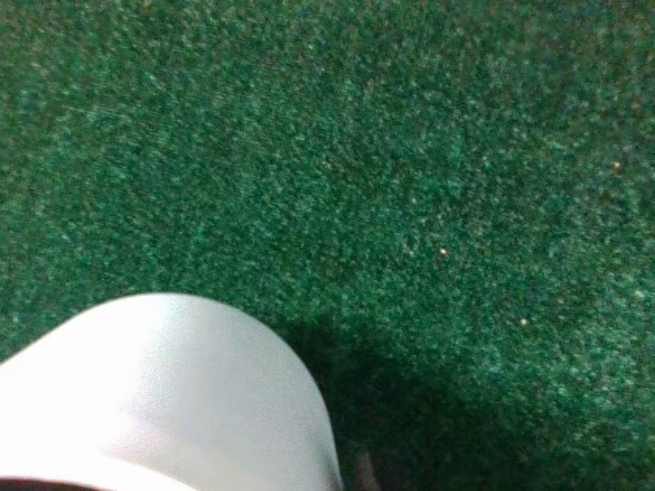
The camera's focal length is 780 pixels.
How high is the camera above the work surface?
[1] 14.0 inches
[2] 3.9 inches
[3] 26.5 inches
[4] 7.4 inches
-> [4]
